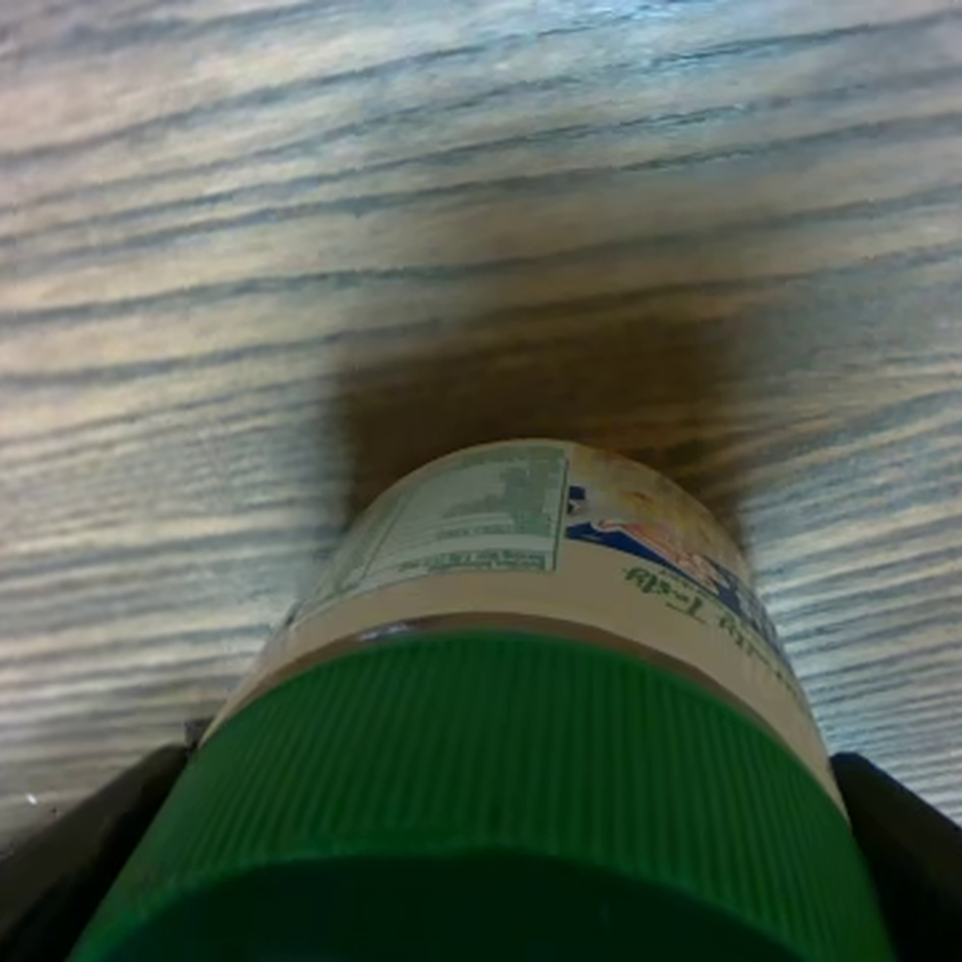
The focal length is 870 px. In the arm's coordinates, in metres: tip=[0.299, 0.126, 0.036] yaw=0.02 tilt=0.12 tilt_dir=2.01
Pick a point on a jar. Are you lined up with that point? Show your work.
Jar: at (527, 538)
Spot straight below the gripper: (533, 609)
Gap right in the image: about 0.001 m
Gap up in the image: about 0.027 m
Image right, in the arm's axes = (cos(yaw), sin(yaw)) = (cos(0.02), sin(0.02)) = (1.000, 0.020)
Image up, in the arm's axes = (-sin(yaw), cos(yaw)) = (-0.020, 1.000)
Move = gap right * image right + gap up * image up = 0.001 * (1.000, 0.020) + 0.027 * (-0.020, 1.000) = (0.000, 0.027) m
New position = tip + move = (0.299, 0.126) + (0.000, 0.027) = (0.299, 0.153) m
Length of the move = sqrt(0.000^2 + 0.027^2) = 0.027 m
Lined up (within 0.02 m)? 0.027 >= 0.02, so no
